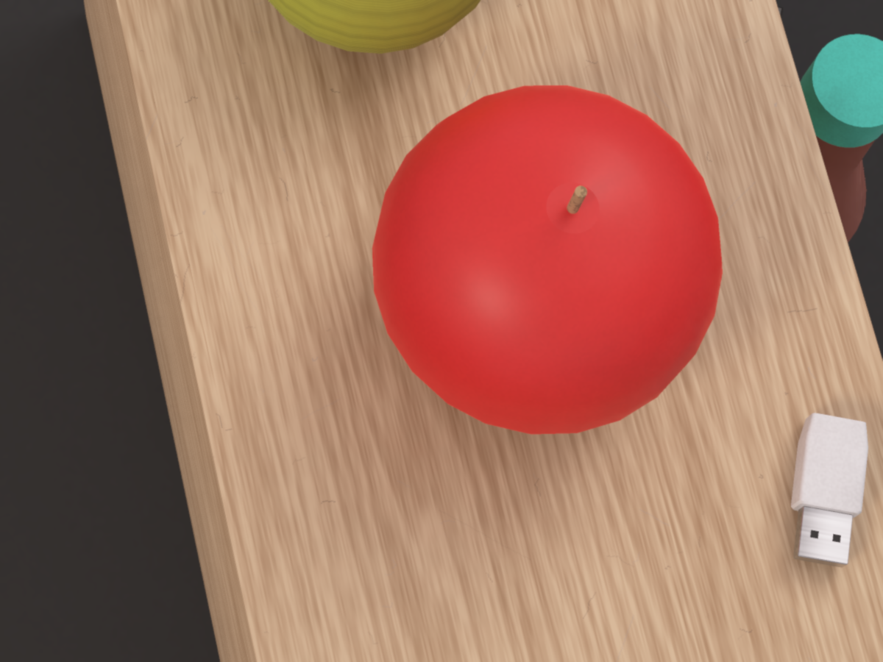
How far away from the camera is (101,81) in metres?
0.82

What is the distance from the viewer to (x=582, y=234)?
427 mm

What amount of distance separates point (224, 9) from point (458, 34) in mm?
58

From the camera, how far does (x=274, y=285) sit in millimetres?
492

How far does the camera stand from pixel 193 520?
2.484 ft

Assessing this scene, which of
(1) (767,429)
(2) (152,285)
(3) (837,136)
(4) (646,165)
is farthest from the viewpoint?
(2) (152,285)

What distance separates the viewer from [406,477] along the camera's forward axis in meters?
0.48

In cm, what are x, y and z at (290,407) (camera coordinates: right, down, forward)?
(-3.5, 1.8, 48.5)

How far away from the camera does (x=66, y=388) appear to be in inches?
31.81

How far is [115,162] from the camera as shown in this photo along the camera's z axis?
83.5cm

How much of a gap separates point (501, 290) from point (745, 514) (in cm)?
9.9

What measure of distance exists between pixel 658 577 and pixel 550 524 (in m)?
0.03

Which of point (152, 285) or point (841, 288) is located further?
point (152, 285)

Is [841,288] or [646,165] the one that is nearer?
[646,165]

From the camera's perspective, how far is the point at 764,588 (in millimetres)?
484

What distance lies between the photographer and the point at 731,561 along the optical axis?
0.48m

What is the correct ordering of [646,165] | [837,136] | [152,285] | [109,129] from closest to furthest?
[646,165] < [837,136] < [152,285] < [109,129]

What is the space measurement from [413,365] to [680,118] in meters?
0.11

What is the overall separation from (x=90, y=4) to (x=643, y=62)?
291 mm

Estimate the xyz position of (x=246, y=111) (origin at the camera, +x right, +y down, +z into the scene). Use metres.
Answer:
(-0.047, -0.053, 0.503)

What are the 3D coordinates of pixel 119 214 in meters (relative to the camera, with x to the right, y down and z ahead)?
(-0.128, -0.046, 0.829)
